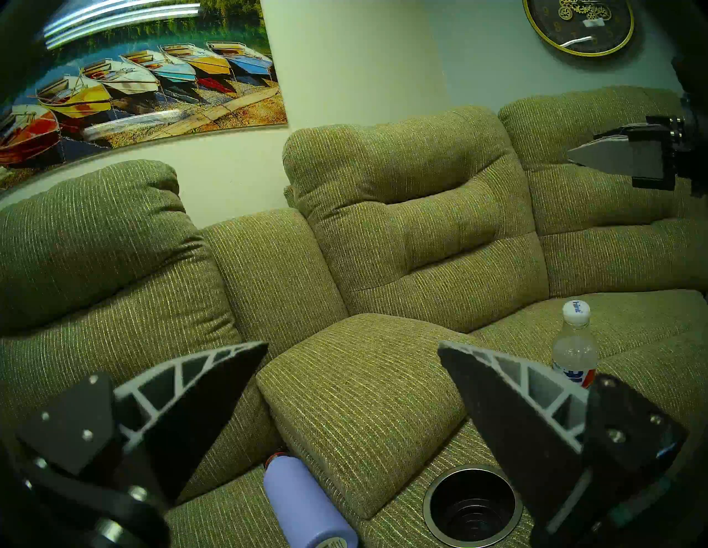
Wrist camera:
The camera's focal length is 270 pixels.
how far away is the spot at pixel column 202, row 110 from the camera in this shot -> Roughly 822 mm from the viewpoint.
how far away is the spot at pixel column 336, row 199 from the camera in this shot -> Roughly 700 mm from the viewpoint.
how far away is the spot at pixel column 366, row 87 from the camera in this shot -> Roughly 1193 mm from the viewpoint.
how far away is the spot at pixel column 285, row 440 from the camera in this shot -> Roughly 430 mm from the viewpoint.
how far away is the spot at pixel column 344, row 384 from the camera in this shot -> Roughly 380 mm from the viewpoint.
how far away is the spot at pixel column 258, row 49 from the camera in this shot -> Roughly 897 mm from the viewpoint.
